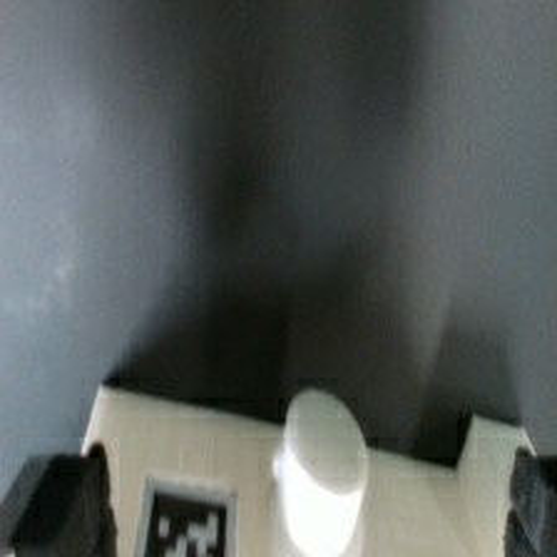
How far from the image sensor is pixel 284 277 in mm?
115

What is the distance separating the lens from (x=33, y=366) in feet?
0.386

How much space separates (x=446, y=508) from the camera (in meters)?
0.131

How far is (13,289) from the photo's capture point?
0.110 m

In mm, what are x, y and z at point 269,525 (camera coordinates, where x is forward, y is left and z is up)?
(100, 3, -36)

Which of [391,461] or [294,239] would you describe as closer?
[294,239]

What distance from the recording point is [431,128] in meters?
0.106

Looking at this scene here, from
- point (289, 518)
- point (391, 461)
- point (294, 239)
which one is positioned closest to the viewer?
point (289, 518)

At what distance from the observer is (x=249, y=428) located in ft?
0.415

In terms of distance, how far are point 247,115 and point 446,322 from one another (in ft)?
0.236

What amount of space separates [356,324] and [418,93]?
4.2 cm

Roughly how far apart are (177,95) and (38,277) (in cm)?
5.0

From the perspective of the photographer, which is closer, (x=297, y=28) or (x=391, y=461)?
(x=297, y=28)

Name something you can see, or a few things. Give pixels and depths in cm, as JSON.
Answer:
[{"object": "round white peg", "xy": [324, 463], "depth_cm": 8.9}, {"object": "tag", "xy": [187, 523], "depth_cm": 10.3}]

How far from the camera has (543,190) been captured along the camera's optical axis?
0.114m

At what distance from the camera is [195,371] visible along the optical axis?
12.2cm

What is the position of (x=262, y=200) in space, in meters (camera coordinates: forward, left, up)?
(0.108, 0.006, 0.011)

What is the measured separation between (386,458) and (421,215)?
51mm
